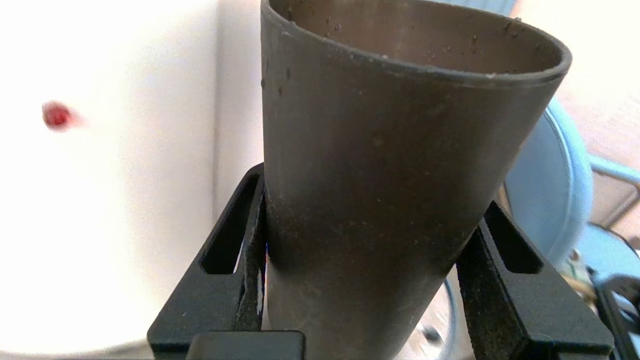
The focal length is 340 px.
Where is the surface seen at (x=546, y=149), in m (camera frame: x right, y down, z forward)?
(0.383, -0.051, 0.564)

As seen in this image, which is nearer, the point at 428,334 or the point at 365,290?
the point at 365,290

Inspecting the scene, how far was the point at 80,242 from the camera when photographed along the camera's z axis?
11.9 cm

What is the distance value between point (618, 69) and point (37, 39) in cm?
117.6

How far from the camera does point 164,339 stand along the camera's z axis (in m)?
0.072

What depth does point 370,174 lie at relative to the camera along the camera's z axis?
0.067m

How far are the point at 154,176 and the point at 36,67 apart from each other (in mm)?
43

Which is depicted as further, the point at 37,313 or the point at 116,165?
the point at 37,313

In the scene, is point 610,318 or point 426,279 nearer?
point 426,279

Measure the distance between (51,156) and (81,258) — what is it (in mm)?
46

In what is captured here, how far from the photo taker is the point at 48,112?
8.9 centimetres

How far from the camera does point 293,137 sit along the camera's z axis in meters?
0.074

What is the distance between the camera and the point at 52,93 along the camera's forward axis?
8.7cm

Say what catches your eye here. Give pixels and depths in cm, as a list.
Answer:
- cup (386,177): 6.7 cm

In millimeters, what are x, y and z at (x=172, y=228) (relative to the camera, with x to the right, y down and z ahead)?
(-57, 19, 130)

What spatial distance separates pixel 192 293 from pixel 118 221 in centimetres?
5.4

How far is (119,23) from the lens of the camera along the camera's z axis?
84 mm

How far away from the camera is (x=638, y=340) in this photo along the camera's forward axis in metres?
0.302
